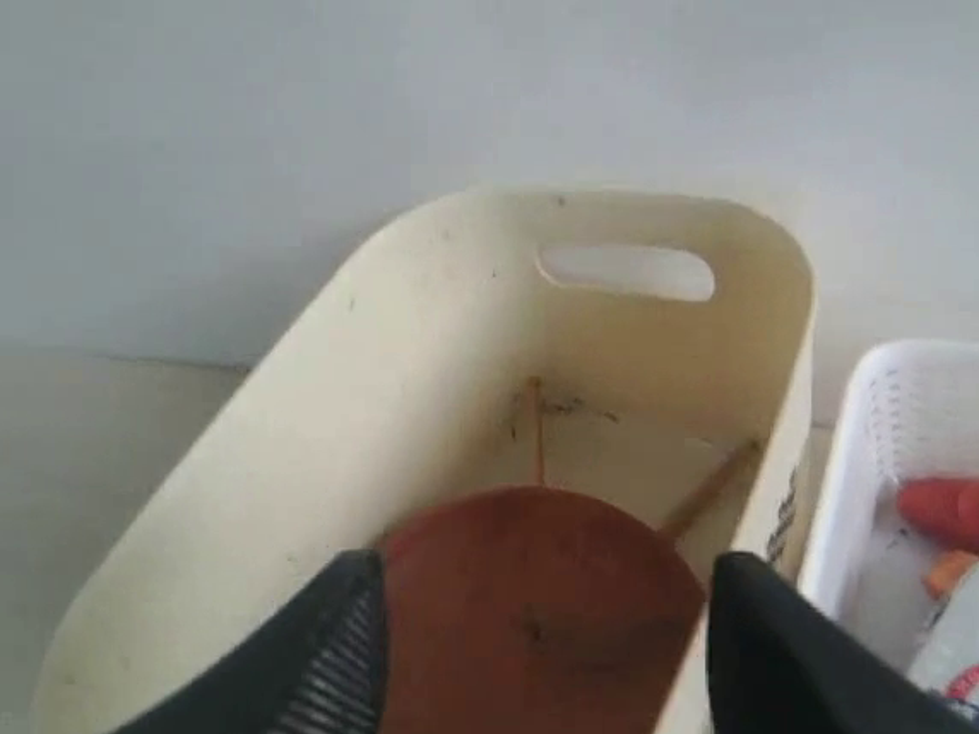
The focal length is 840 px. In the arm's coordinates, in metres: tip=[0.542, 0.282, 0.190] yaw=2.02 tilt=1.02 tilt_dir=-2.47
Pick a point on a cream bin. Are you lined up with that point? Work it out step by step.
Cream bin: pixel (430, 343)
Spot straight below the gripper: (650, 727)
Error right in the image ≈ -0.096 m
Error up in the image ≈ 0.174 m
Image right, in the arm's axes = (cos(yaw), sin(yaw)) = (cos(2.02), sin(2.02)) = (-0.434, 0.901)
Image up, in the arm's axes = (-sin(yaw), cos(yaw)) = (-0.901, -0.434)
Move = error right · image right + error up · image up = -0.096 · (-0.434, 0.901) + 0.174 · (-0.901, -0.434) = (-0.115, -0.162) m
New position = tip + move = (0.542, 0.282) + (-0.115, -0.162) = (0.427, 0.120) m
Length of the move = √((-0.115)² + (-0.162)²) = 0.199 m
Lined up (within 0.02 m)? 0.199 ≥ 0.02, so no
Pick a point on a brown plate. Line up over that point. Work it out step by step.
Brown plate: pixel (514, 683)
Spot straight below the gripper: (650, 727)
Error right in the image ≈ -0.070 m
Error up in the image ≈ 0.045 m
Image right, in the arm's axes = (cos(yaw), sin(yaw)) = (cos(2.02), sin(2.02)) = (-0.434, 0.901)
Image up, in the arm's axes = (-sin(yaw), cos(yaw)) = (-0.901, -0.434)
Move = error right · image right + error up · image up = -0.070 · (-0.434, 0.901) + 0.045 · (-0.901, -0.434) = (-0.010, -0.083) m
New position = tip + move = (0.542, 0.282) + (-0.010, -0.083) = (0.532, 0.199) m
Length of the move = √((-0.010)² + (-0.083)²) = 0.084 m
Lined up to begin with (within 0.02 m)? 0.084 ≥ 0.02, so no
